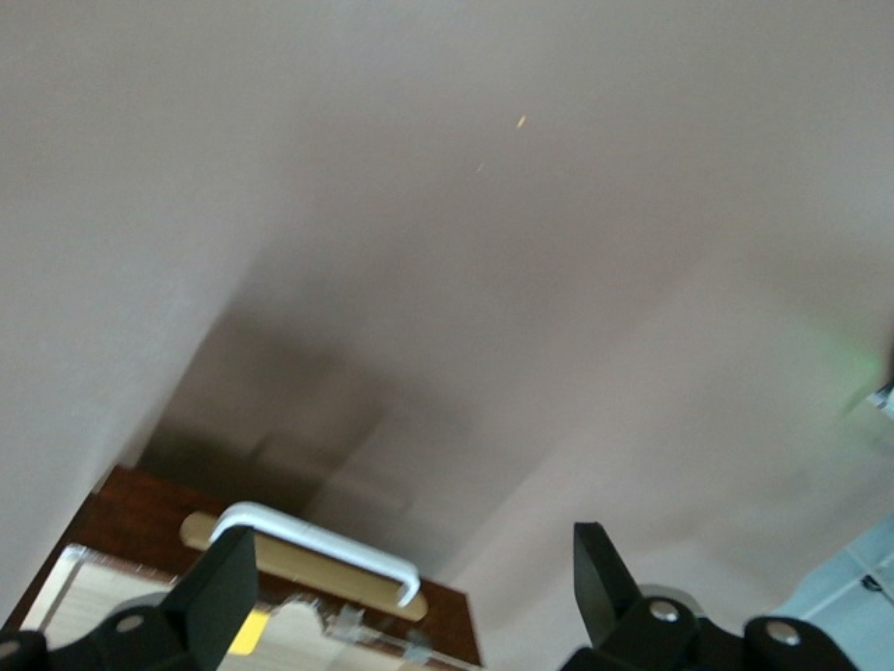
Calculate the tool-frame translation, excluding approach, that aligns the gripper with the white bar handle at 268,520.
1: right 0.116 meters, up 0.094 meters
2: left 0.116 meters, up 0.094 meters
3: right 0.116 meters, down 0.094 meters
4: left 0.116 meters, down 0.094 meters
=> 4
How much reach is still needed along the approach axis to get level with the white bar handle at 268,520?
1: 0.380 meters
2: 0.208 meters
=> 2
